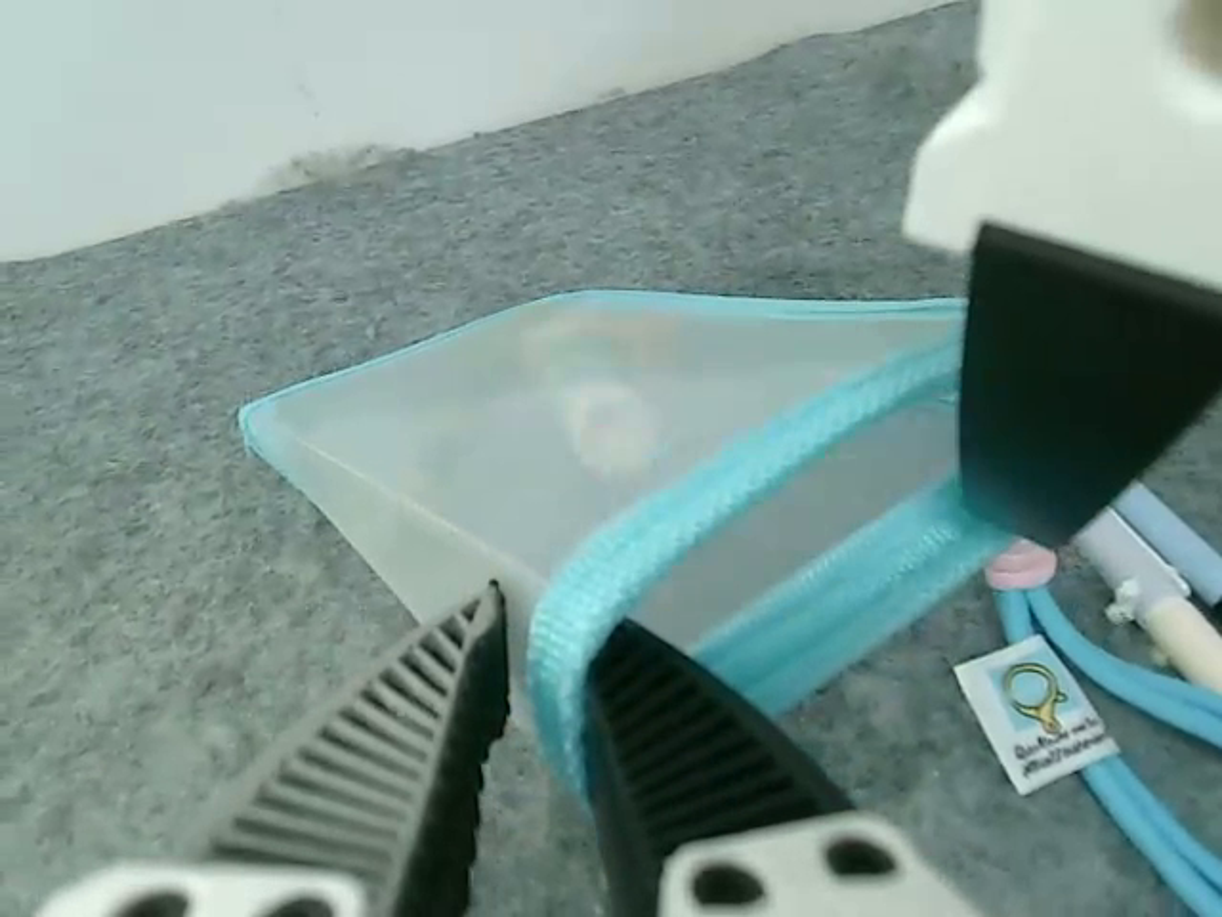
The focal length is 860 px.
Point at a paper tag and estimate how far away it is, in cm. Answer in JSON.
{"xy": [1037, 717], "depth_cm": 18.6}
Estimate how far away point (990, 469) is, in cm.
11.2
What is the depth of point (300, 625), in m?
0.224
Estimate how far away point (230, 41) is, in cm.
35.0
